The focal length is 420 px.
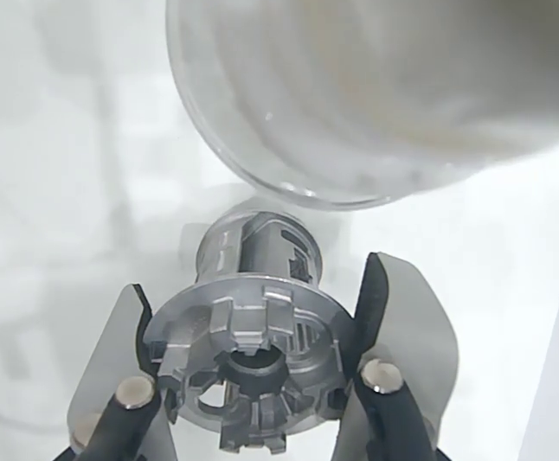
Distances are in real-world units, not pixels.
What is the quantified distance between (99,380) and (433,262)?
0.121 meters

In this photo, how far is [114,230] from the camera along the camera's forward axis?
15.1 centimetres

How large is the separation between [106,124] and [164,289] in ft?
0.209

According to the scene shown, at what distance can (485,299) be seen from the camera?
0.536 ft

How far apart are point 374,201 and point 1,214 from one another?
13.3cm

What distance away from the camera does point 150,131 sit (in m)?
0.140

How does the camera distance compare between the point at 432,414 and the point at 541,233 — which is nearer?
the point at 432,414

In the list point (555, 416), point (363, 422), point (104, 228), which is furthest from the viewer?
point (555, 416)

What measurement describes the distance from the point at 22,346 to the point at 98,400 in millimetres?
112

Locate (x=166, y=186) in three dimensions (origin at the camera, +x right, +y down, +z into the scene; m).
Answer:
(-0.039, -0.013, 0.146)

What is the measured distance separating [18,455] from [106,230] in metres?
0.134

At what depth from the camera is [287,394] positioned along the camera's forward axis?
97mm

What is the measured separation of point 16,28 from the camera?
0.128m

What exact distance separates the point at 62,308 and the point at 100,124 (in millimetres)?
76

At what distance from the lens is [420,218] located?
0.151 meters

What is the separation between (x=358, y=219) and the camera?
152 millimetres

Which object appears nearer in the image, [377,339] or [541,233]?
[377,339]

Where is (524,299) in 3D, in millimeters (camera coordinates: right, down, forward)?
(97, 30, 164)

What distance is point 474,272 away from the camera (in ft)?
0.521

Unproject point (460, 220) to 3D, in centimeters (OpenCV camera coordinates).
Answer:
(6.5, -0.1, 15.2)

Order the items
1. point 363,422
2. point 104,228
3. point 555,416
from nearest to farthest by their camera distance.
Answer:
1. point 363,422
2. point 104,228
3. point 555,416

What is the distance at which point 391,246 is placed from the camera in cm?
15.6
